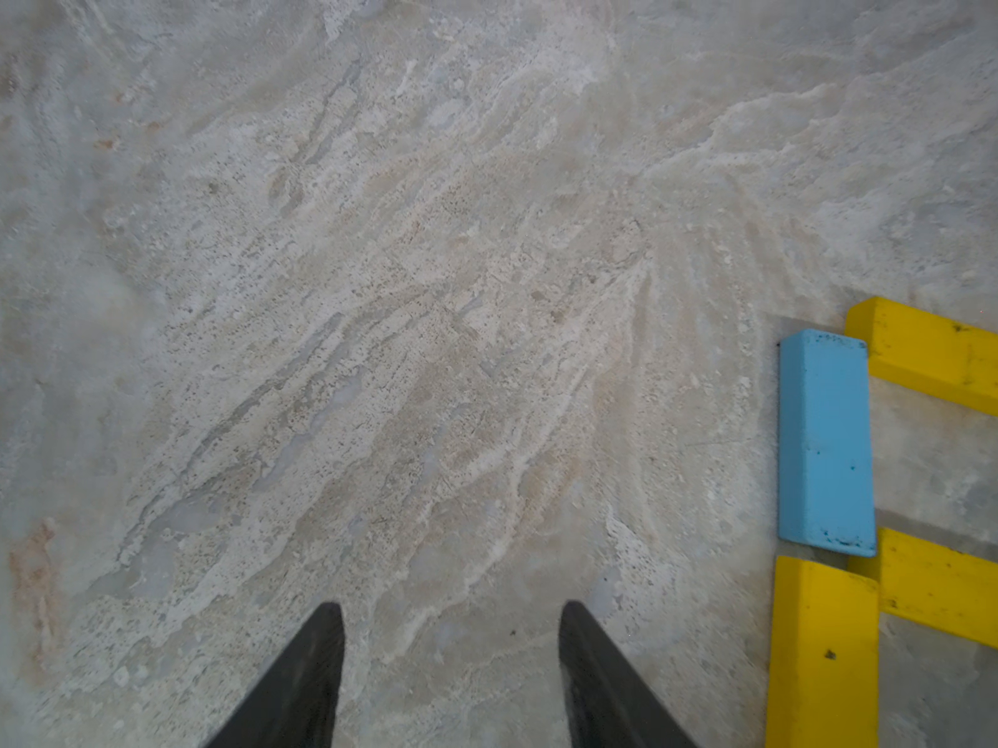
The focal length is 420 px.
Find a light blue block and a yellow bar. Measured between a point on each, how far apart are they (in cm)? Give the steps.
Light blue block: at (824, 445), depth: about 17.5 cm
Yellow bar: at (824, 601), depth: about 16.1 cm
Difference across the image: about 5.5 cm
Depth difference = 17.5 - 16.1 = 1.4 cm
Straight-line distance = sqrt(difference across the image^2 + depth difference^2) = sqrt(5.5^2 + 1.4^2) = 5.7 cm
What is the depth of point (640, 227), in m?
0.21
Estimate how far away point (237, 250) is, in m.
0.21
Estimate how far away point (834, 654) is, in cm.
15.6
